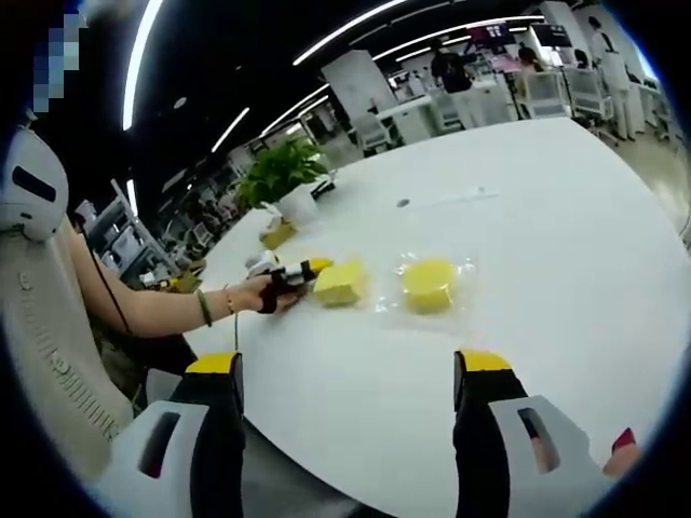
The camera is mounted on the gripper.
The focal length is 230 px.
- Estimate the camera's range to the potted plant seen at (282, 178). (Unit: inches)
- 30.1 inches.
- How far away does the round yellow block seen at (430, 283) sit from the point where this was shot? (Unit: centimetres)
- 29.9 centimetres.
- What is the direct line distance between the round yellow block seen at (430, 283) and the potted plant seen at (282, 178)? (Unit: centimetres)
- 66.0 centimetres.
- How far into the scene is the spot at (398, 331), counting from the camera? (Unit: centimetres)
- 31.1 centimetres.
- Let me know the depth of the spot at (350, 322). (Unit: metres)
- 0.374 metres.
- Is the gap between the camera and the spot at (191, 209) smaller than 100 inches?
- No.
